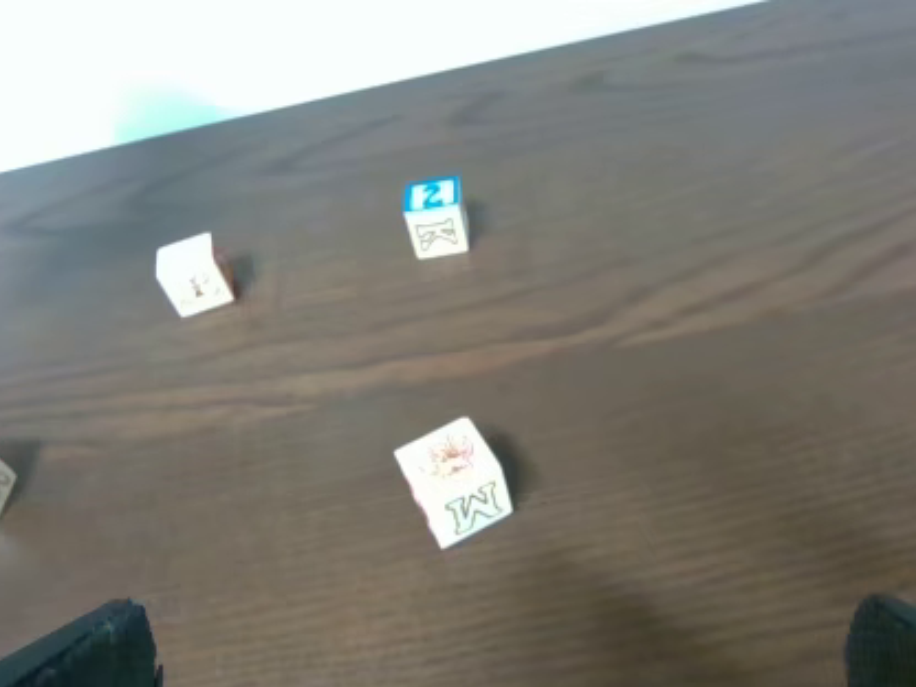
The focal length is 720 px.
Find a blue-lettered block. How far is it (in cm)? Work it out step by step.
Position in the image: (437, 219)
Edge pixels: (430, 181), (440, 253)
Size in pixels = √((440 − 430)² + (253 − 181)²) = 73 px
True size ≈ 3.8 cm
Depth = focal length × true size / size in pixels = 720 × 3.8 / 73 = 37.5 cm
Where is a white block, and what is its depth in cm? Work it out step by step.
Position in the image: (450, 470)
Edge pixels: (432, 432), (480, 529)
Size in pixels = √((480 − 432)² + (529 − 432)²) = 108 px
True size ≈ 3.9 cm
Depth = focal length × true size / size in pixels = 720 × 3.9 / 108 = 26.0 cm
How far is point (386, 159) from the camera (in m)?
0.47
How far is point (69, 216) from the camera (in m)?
0.50
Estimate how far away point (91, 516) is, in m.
0.30
